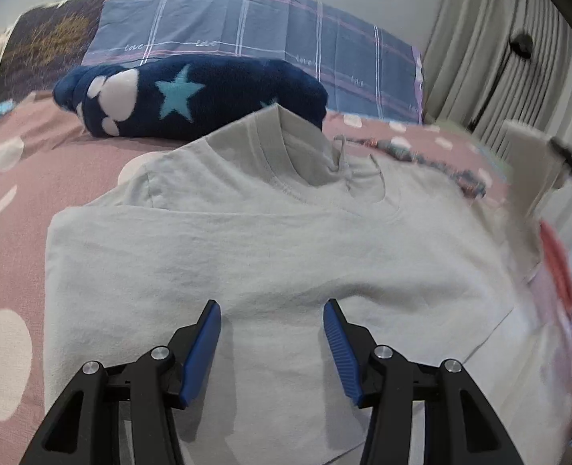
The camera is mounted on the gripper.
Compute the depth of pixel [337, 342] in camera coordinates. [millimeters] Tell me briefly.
Somewhere near 93 millimetres.

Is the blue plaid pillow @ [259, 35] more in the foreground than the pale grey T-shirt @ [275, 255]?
nope

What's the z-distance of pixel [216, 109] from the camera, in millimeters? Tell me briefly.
Maybe 193 millimetres.

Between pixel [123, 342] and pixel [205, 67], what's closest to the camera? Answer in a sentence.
Pixel [123, 342] is nearer.

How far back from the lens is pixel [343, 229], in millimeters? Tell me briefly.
Around 174 millimetres.

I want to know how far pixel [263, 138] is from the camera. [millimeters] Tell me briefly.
Around 184 millimetres.

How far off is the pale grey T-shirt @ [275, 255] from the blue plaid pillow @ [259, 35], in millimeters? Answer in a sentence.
It's about 870 millimetres.

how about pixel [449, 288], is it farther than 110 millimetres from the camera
yep

